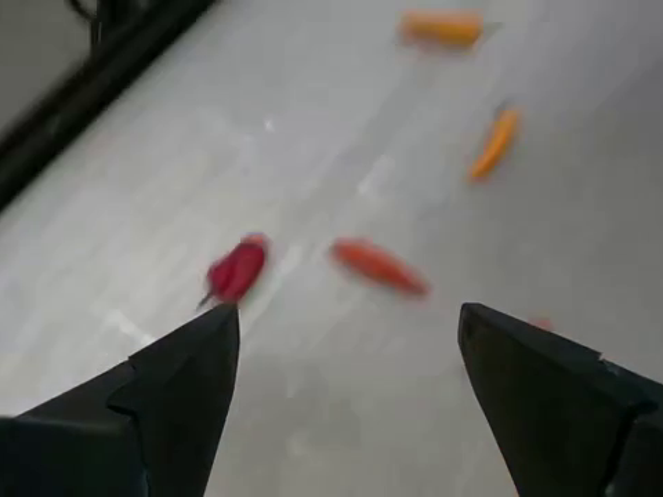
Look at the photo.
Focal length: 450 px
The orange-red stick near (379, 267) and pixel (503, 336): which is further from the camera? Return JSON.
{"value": "orange-red stick near (379, 267)"}

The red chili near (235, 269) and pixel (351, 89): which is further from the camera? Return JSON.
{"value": "pixel (351, 89)"}

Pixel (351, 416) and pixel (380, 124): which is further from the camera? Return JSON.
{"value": "pixel (380, 124)"}

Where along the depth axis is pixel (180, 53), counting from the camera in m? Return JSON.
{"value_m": 0.276}

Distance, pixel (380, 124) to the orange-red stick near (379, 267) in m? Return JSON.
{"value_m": 0.095}

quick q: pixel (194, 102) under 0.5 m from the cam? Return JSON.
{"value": true}

